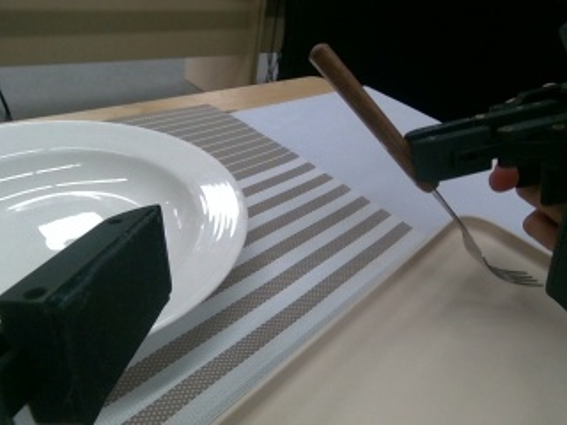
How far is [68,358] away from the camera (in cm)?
6.1

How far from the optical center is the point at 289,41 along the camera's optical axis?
5.238 feet

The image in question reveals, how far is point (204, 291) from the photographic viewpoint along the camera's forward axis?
0.20 meters

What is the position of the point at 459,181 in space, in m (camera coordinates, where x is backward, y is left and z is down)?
(-0.416, -0.199, -0.035)

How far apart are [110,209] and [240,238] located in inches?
4.21

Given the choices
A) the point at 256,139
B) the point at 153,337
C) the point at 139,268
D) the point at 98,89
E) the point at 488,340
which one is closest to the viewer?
the point at 139,268

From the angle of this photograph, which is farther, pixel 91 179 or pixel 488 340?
pixel 91 179

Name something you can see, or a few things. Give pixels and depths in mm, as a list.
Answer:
- fork [385, 140]: 196 mm

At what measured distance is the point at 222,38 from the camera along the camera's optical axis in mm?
1728

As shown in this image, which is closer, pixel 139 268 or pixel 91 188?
pixel 139 268

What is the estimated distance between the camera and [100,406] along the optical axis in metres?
0.07

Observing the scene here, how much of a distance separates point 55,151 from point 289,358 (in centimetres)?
22.3

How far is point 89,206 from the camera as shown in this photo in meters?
0.28

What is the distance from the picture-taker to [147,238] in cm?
8.5

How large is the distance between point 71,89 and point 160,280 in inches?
90.98

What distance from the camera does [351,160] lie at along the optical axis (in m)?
0.41

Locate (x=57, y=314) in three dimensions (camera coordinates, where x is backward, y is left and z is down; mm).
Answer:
(-58, 32, 15)

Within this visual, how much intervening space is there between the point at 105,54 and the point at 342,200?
1395 millimetres
